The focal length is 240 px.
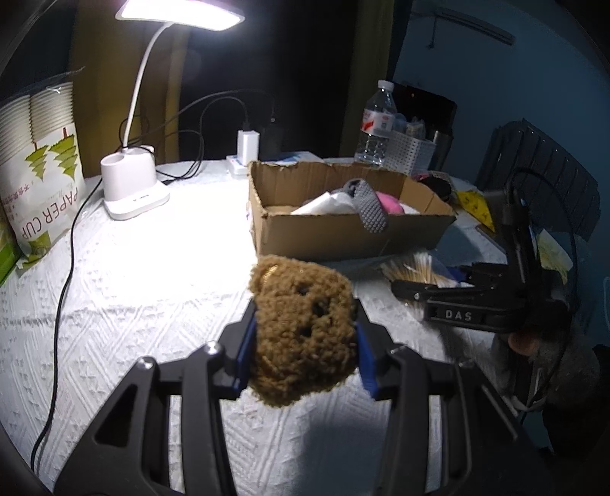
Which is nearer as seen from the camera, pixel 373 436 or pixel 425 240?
pixel 373 436

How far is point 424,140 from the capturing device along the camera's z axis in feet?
1.647

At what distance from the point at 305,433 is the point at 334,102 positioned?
115.1cm

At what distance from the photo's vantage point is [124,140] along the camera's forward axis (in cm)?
24.7

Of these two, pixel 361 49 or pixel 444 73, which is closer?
pixel 361 49

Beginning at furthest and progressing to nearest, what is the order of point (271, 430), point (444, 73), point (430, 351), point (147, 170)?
point (444, 73) > point (147, 170) > point (430, 351) > point (271, 430)

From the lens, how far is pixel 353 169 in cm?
32.7

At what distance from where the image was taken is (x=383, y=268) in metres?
0.250

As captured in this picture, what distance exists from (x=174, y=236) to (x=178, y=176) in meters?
0.167

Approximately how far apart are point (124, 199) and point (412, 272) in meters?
0.398

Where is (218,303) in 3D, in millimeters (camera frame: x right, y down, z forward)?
(-74, 49, 190)

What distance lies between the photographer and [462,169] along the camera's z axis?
1.709 m

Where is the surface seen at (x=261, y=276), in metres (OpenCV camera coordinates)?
(-0.021, 0.014, 0.113)

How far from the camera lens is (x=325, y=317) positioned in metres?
0.096

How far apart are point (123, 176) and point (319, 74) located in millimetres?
917

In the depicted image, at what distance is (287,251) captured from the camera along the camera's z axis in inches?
8.95

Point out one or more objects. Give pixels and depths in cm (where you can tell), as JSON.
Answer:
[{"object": "lit white desk lamp", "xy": [133, 191], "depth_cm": 27.7}, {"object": "brown fuzzy plush toy", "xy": [302, 327], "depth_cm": 9.1}, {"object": "paper cup pack", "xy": [42, 191]}, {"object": "black cable", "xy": [71, 260]}]

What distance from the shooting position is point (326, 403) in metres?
0.137
